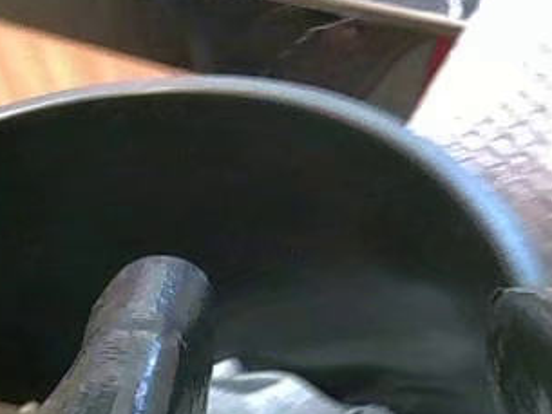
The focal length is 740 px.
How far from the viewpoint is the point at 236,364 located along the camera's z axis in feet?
1.28

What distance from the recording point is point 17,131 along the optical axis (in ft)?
1.05

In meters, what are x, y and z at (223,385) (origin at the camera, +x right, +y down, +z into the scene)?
(-0.025, 0.092, 0.374)

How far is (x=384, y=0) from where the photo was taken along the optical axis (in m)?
0.44

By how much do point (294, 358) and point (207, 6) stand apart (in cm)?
28.8

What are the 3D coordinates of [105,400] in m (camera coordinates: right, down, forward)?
(-0.015, 0.017, 0.066)

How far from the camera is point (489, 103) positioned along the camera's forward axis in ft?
0.85

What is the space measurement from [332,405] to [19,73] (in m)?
0.65

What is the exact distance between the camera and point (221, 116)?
0.29 m

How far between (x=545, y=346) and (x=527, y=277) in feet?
0.33

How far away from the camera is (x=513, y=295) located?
97mm

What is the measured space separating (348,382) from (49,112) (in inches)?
7.15

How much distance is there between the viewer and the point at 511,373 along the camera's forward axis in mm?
92

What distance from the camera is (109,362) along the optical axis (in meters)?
0.07

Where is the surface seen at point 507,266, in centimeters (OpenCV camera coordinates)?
(6.0, 1.5, 18.6)

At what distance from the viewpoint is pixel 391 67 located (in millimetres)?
466
